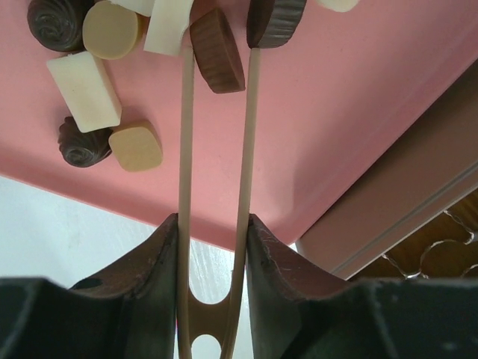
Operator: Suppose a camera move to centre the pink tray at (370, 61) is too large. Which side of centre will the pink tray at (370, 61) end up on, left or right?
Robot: left
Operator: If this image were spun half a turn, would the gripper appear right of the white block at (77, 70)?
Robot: no
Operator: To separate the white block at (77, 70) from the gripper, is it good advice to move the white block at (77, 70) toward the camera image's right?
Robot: no
